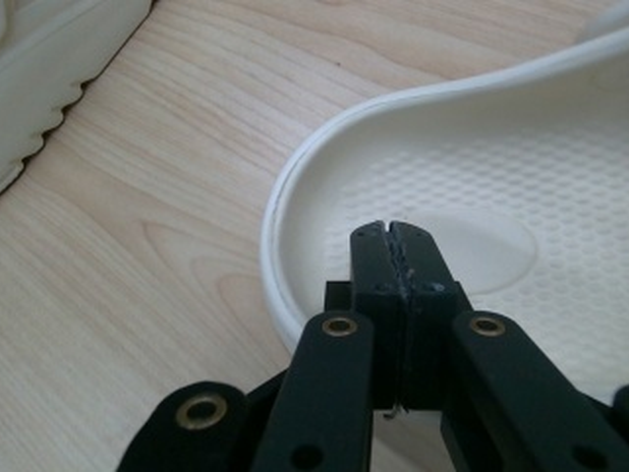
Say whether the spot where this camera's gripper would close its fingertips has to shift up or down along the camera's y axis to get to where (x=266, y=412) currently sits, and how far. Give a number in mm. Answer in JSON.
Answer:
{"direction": "down", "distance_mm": 20}

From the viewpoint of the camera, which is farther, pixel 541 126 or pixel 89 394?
pixel 89 394

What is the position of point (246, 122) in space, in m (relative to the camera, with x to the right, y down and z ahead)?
(-0.028, -0.048, 0.186)

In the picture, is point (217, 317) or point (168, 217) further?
point (168, 217)

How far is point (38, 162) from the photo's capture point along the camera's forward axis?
22.1cm

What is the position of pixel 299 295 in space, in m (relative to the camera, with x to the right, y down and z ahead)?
(-0.004, 0.019, 0.136)

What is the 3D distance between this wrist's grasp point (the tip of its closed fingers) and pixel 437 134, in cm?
5.4

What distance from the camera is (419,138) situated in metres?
0.142

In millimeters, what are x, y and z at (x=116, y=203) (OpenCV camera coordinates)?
(-86, -14, 195)

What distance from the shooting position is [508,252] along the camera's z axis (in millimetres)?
124

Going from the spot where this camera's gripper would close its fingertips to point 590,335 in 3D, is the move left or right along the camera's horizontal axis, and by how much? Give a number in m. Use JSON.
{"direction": "right", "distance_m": 0.052}

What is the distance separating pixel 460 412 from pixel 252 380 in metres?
0.094

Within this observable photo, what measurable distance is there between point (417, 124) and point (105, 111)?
157mm

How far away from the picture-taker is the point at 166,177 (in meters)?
0.191

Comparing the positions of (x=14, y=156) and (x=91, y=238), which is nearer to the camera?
(x=91, y=238)

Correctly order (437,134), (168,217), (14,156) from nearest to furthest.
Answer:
1. (437,134)
2. (168,217)
3. (14,156)

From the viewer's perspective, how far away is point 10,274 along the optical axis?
202 mm

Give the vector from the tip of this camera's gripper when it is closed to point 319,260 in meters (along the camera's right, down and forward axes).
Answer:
(-0.017, 0.002, 0.038)

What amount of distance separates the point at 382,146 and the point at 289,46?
7.7 centimetres

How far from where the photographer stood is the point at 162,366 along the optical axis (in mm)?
163

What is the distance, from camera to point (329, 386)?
5.8 centimetres

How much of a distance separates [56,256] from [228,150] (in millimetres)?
90

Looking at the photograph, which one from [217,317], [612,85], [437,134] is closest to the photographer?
[612,85]

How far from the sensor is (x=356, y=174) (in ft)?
0.506

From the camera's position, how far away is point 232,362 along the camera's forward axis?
15.4cm

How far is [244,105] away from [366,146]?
0.068m

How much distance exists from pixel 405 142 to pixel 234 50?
0.343 feet
